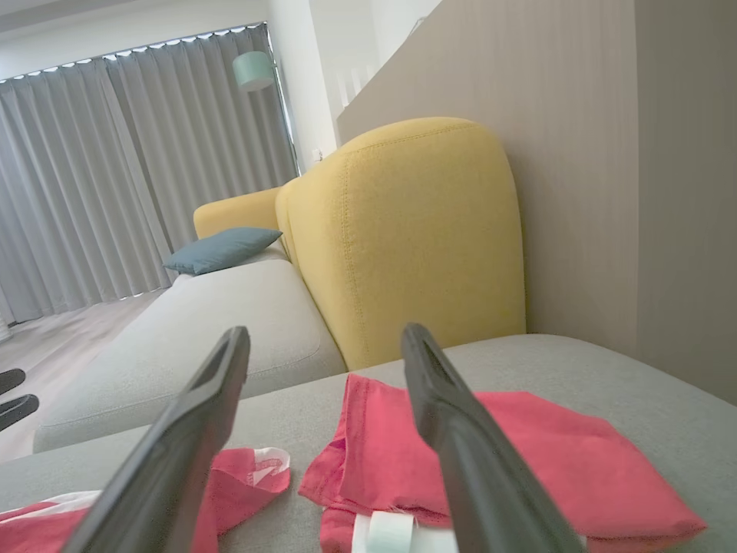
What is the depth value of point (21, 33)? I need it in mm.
2819 millimetres
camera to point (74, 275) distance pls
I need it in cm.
324.8 centimetres
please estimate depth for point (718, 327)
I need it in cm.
53.8 centimetres
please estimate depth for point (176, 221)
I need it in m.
3.439 metres
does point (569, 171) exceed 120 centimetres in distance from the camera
Nope
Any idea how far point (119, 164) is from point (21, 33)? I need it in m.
1.248 metres
